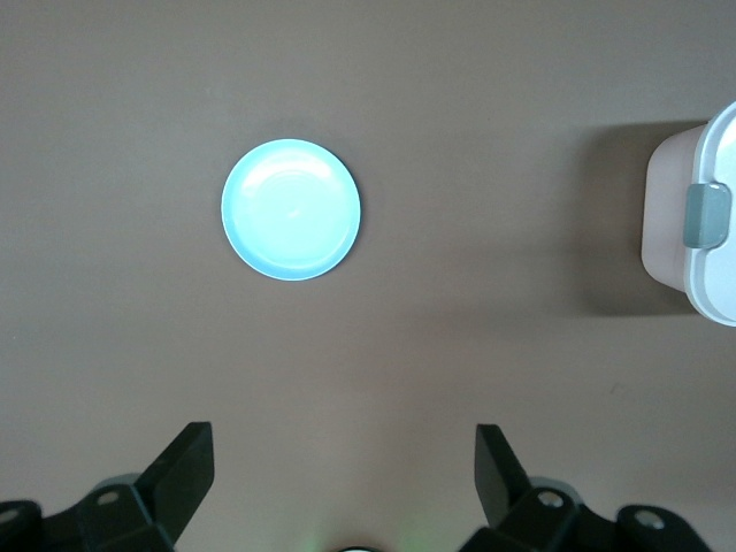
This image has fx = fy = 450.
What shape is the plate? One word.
Round
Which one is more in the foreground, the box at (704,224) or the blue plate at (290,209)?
The box
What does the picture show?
A light blue plate and a partly visible lidded container sit on a plain greyish surface, with black gripper parts at the bottom edge.
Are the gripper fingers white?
No, the gripper fingers are black.
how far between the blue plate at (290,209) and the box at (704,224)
About 47.0 cm
